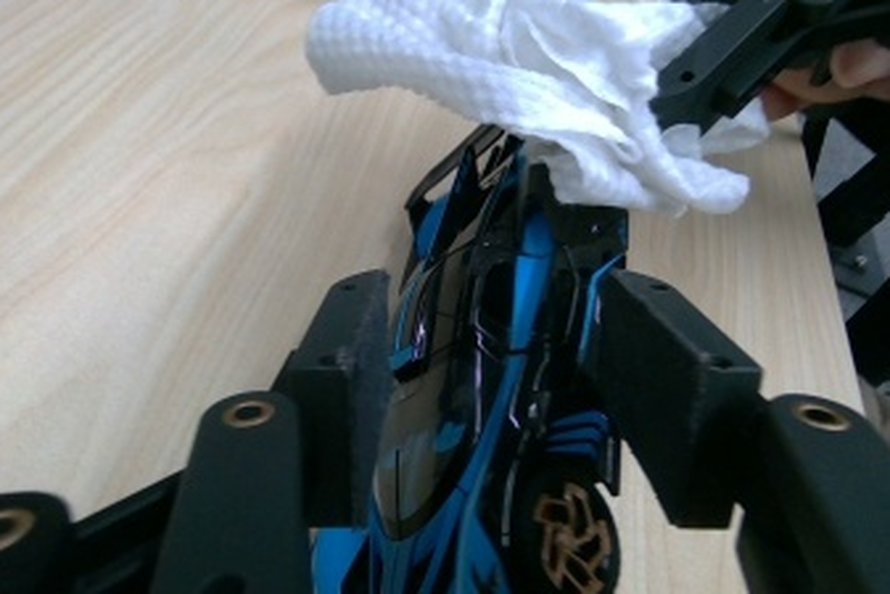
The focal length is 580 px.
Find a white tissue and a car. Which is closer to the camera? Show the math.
White tissue: at (481, 33), depth: about 11.4 cm
Car: at (489, 518), depth: about 9.0 cm
Depths: 9.0 < 11.4
Closer: car
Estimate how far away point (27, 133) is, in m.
0.181
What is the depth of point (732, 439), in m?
0.068
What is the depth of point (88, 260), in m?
0.162
